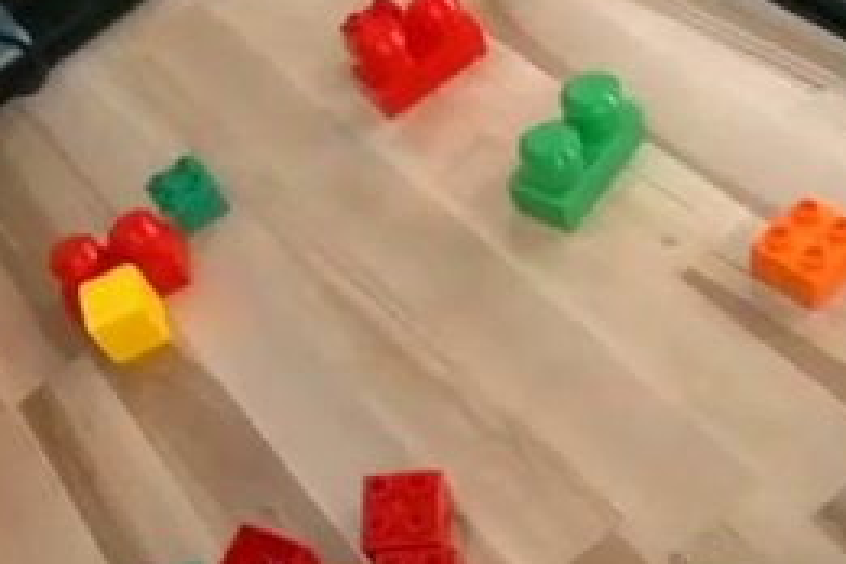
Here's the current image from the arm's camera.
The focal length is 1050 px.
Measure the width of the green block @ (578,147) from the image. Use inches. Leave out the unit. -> 1.5
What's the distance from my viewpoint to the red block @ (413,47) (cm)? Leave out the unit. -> 53.2
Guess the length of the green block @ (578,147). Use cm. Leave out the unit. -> 6.6
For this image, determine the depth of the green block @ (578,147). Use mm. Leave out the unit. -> 455
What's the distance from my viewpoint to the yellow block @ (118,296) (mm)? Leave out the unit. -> 500
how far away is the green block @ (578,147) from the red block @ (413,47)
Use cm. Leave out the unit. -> 12.5
